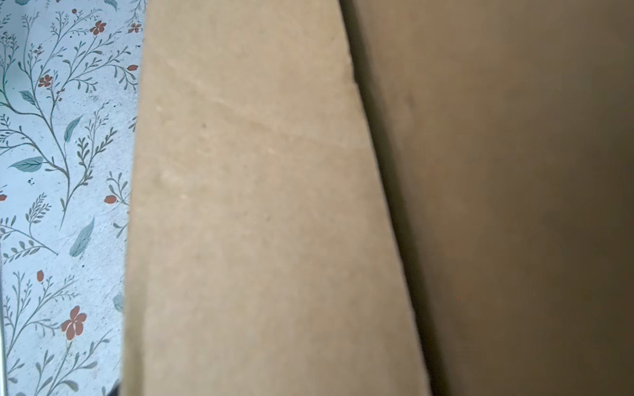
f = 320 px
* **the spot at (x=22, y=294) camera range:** 23 cm.
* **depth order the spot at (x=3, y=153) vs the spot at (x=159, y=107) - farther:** The spot at (x=3, y=153).
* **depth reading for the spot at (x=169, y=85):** 6 cm.
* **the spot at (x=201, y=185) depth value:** 6 cm.
